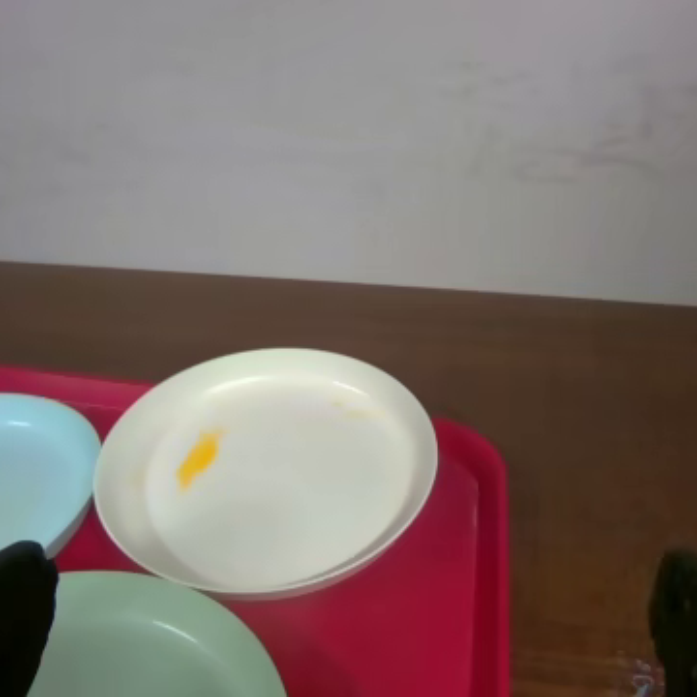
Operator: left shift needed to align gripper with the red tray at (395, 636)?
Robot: No
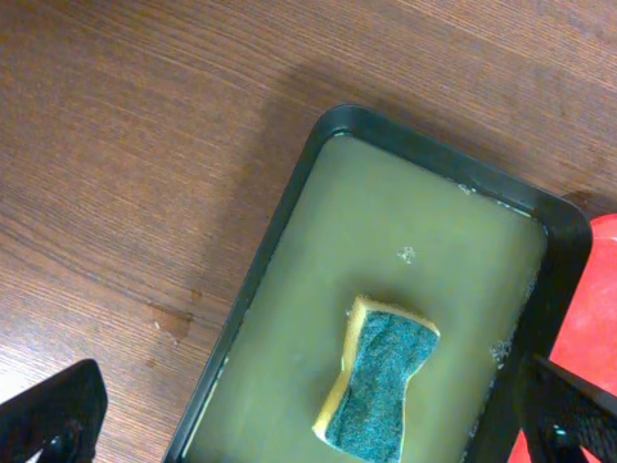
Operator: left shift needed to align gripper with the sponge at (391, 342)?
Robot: No
